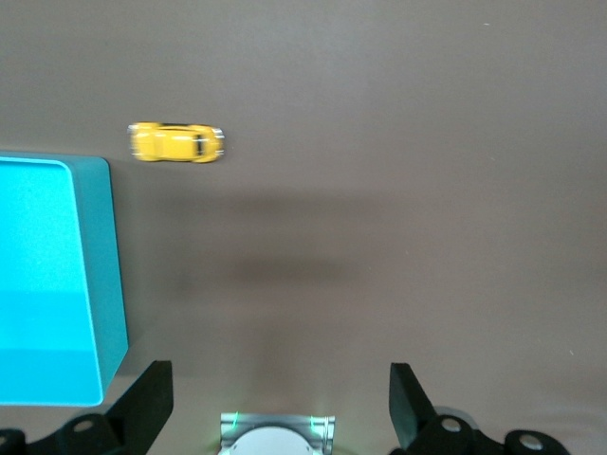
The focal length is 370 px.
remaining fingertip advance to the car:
31.6 centimeters.
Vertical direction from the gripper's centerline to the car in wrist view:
Up.
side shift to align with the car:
Left by 18.3 centimeters.
